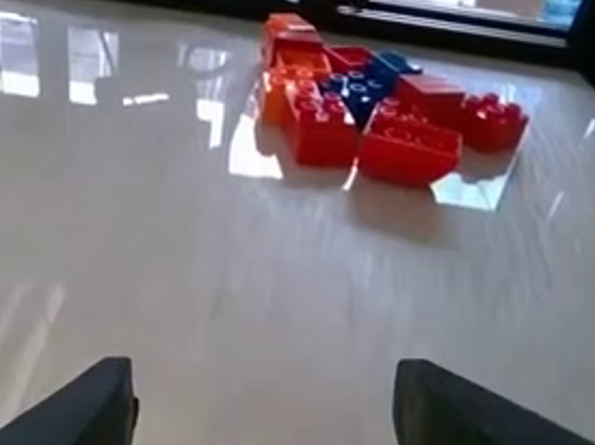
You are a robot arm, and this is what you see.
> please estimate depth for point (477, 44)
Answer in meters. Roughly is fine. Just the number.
0.60
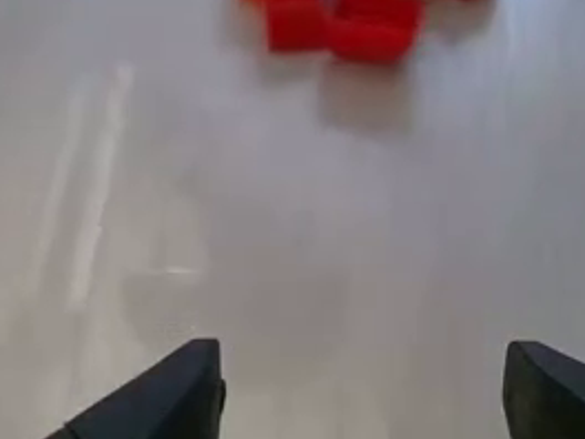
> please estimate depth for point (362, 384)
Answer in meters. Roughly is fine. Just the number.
0.28
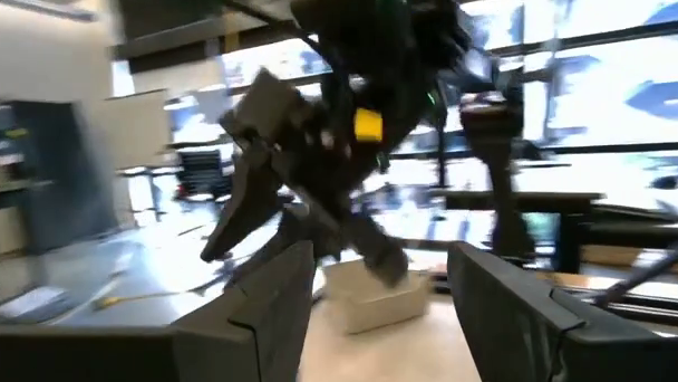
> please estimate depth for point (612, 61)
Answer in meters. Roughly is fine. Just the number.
2.80
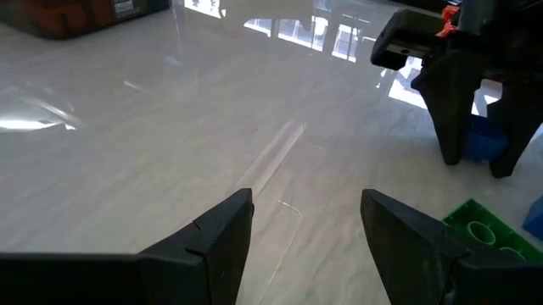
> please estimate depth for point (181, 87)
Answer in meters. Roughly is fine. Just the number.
0.24
